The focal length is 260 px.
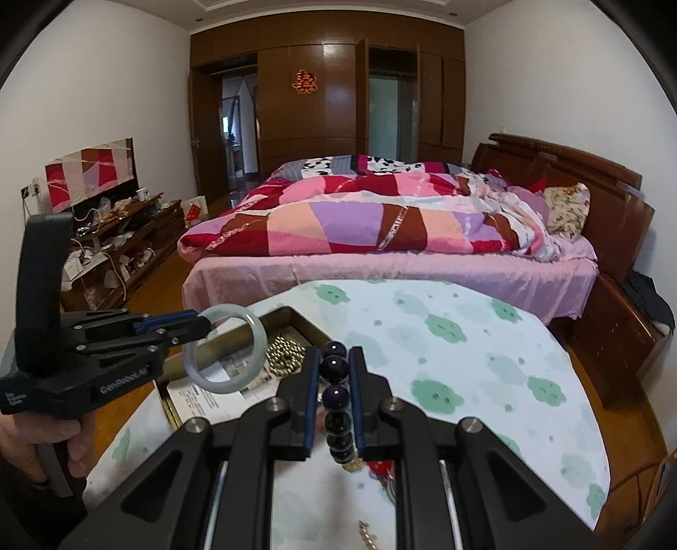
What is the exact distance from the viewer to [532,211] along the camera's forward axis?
96.8 centimetres

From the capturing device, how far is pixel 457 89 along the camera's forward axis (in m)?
2.299

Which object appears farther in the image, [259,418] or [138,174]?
[138,174]

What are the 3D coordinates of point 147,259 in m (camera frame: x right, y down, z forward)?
(-1.440, -0.226, 1.657)

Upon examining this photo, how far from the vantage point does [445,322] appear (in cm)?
36.6

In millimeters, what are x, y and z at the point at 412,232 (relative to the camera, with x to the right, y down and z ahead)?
(290, -201, 875)

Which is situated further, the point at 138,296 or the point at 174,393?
the point at 138,296

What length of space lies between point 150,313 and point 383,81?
409.5 cm

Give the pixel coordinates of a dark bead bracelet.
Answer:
[337, 396]

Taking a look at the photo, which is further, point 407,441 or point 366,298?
point 366,298

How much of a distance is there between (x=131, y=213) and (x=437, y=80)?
138.74 inches

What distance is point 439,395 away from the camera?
0.886ft

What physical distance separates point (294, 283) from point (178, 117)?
2.930m

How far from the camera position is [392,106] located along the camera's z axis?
10.303ft

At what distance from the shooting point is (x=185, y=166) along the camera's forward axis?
256.7 cm

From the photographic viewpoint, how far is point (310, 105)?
256.3 centimetres

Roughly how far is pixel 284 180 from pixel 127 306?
1.352 meters

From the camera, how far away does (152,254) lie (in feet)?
5.665
